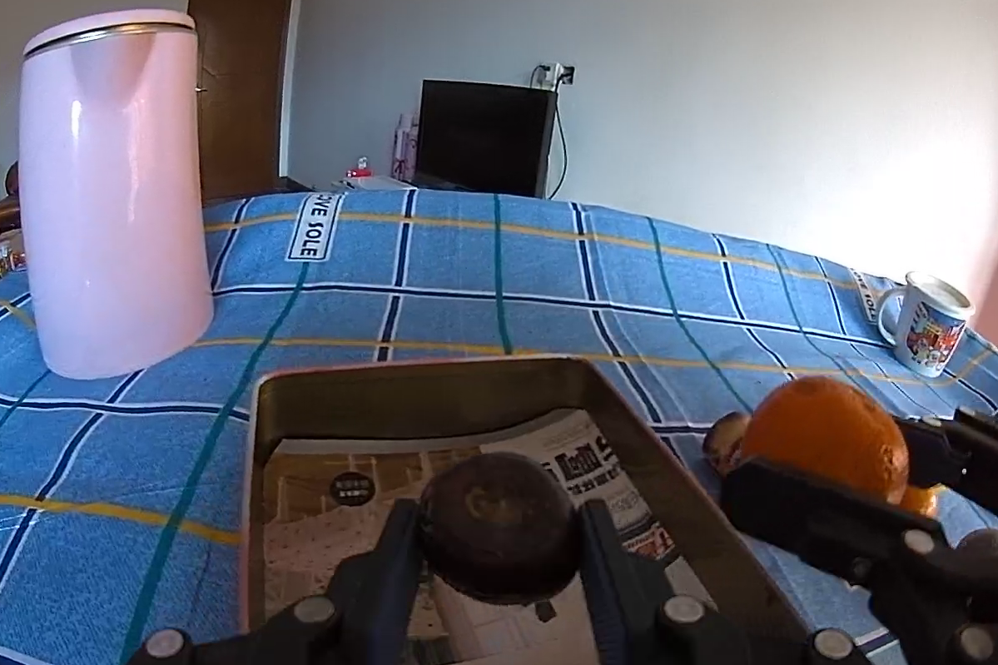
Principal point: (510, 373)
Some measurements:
Estimate the camera-relative 3D coordinates of the printed mug. Units: cm. Axes: x right, y up, z backward.

47.0, 6.2, -40.9

